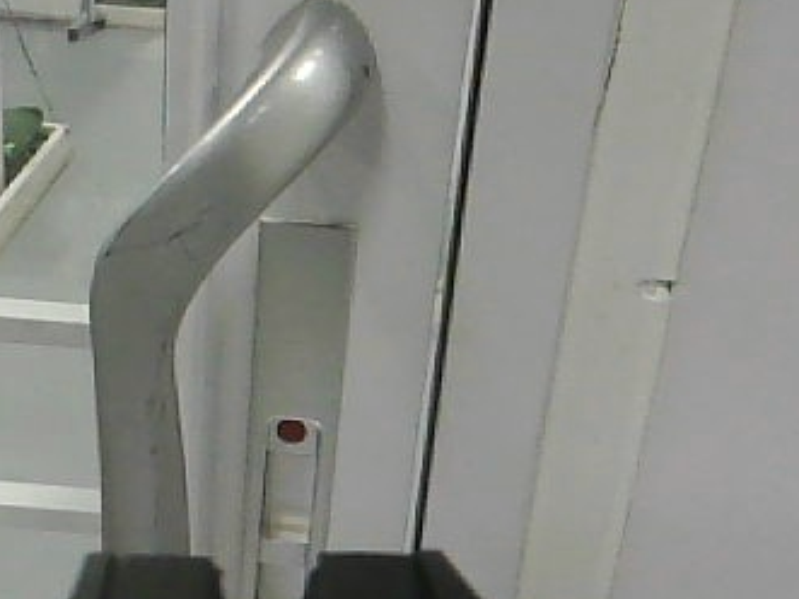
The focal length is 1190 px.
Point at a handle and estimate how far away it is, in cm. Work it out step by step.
Location: (290, 109)
Opposite edges: (101, 516), (296, 6)
Size in the image = √((296 − 101)² + (516 − 6)²) = 546 px
True size ≈ 14.4 cm
Distance = focal length × true size ÷ size in the image = 1190 × 14.4 ÷ 546 = 31.4 cm
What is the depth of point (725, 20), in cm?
31.2
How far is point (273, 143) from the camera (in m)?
0.288
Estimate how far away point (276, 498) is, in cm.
36.8
